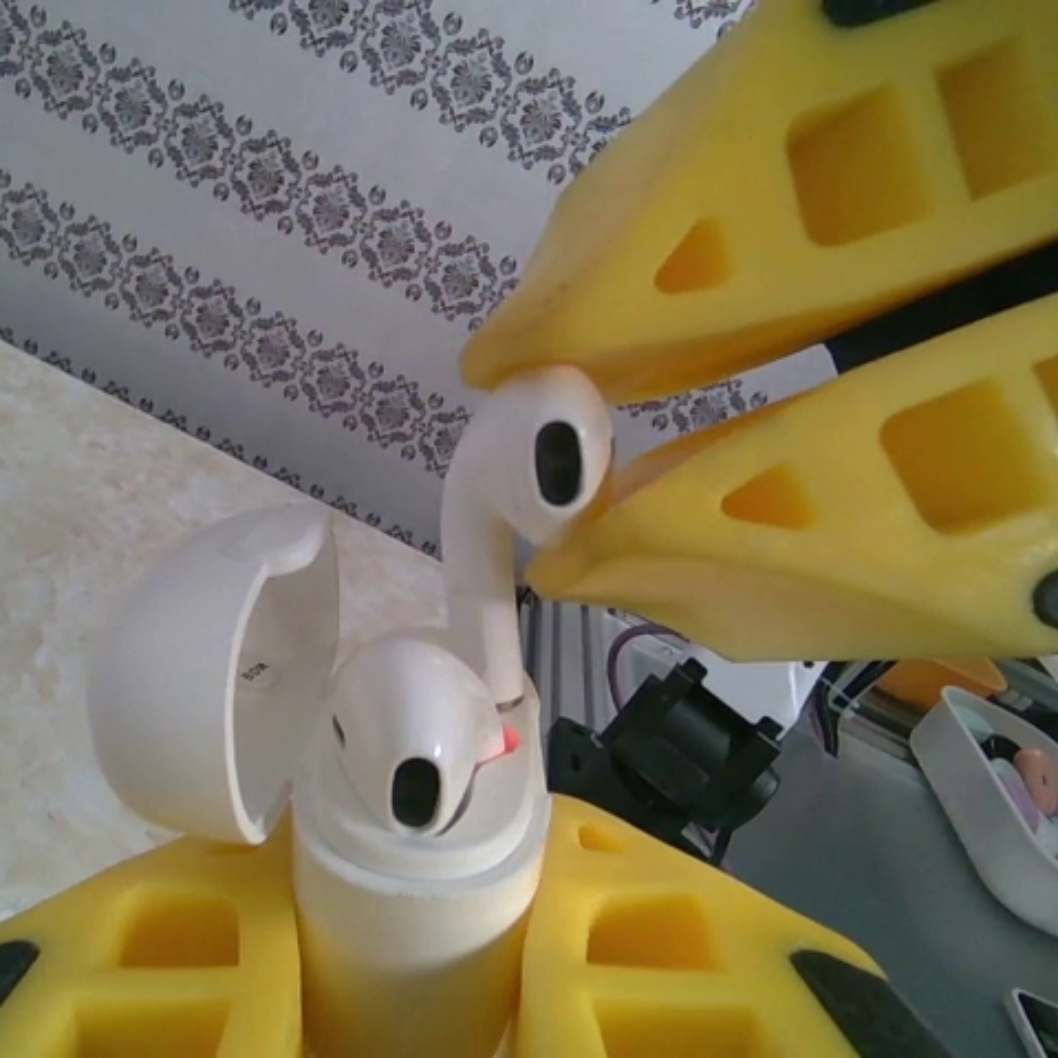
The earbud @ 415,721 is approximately 1.4 cm in width.
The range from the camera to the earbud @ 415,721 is 6.5 cm.
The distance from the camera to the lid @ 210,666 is 6.4 cm.
